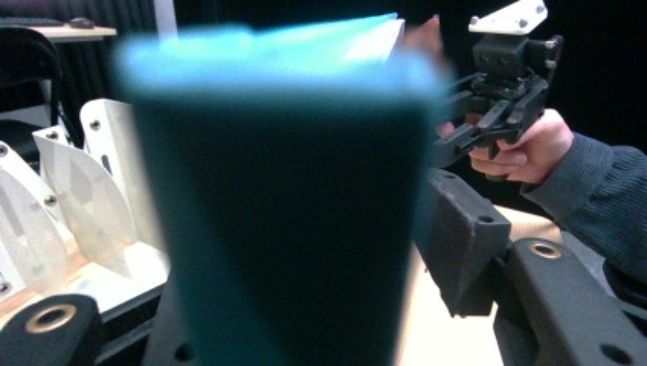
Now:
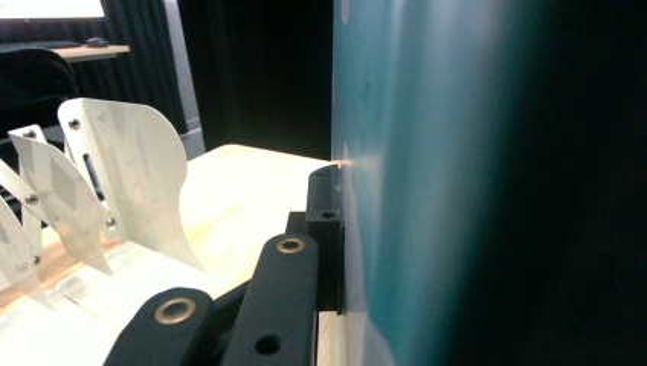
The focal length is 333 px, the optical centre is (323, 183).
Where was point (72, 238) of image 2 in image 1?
[86, 238]
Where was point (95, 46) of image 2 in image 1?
[79, 27]
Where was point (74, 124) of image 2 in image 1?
[94, 125]
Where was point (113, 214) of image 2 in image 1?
[125, 214]
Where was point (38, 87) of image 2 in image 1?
[20, 69]
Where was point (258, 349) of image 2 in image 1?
on the gripper
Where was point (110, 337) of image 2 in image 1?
hidden
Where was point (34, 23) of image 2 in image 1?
out of view
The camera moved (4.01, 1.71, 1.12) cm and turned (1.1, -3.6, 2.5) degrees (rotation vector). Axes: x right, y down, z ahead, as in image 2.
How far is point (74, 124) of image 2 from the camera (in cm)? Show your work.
Same point in image 1: (94, 125)
Lens distortion: small
Corrected for the turn = (94, 125) rotated by (-1.1, 3.6, -2.5) degrees = (122, 143)
Parallax in x = 122 - 74 = 48 px
Pixels from centre = 122 - 323 = -201 px
Depth = (focal length * move right - pixels from centre * move ahead) / parallax = (333 * 4.01 - (-201) * 1.12) / 48 = (1335.33 - (-225.12)) / 48 = 1560.45 / 48 = 32.5 cm
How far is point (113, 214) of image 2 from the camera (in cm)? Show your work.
Same point in image 1: (125, 214)
Lens distortion: small
Corrected for the turn = (125, 214) rotated by (-1.1, 3.6, -2.5) degrees = (154, 227)
Parallax in x = 154 - 113 = 41 px
Pixels from centre = 154 - 323 = -169 px
Depth = (focal length * move right - pixels from centre * move ahead) / parallax = (333 * 4.01 - (-169) * 1.12) / 41 = (1335.33 - (-189.28)) / 41 = 1524.61 / 41 = 37.2 cm
